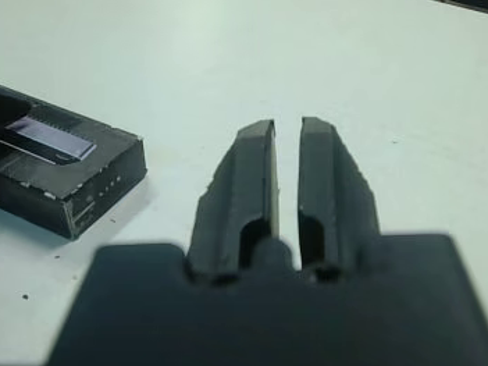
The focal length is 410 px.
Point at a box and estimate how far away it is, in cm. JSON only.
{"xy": [59, 164], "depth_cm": 19.1}
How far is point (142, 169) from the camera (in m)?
0.22
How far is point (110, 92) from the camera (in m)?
0.29
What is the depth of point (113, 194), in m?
0.20
